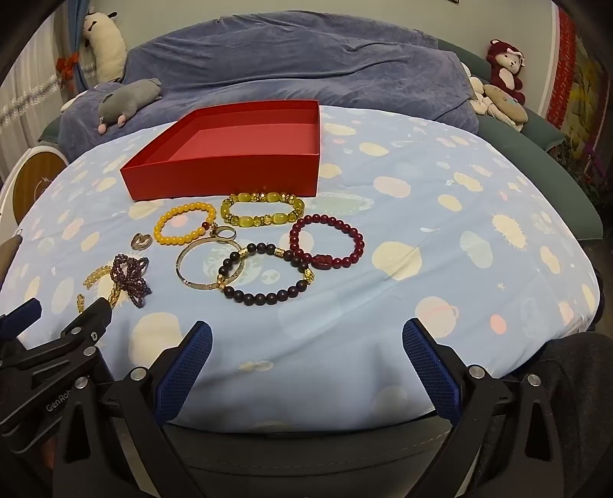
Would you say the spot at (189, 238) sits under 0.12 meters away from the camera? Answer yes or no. No
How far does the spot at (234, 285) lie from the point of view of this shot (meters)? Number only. 0.174
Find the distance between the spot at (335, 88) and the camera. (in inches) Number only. 33.7
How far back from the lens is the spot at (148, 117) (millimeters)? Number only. 759
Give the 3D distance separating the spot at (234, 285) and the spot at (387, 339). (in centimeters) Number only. 11.8
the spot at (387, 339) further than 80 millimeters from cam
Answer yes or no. Yes
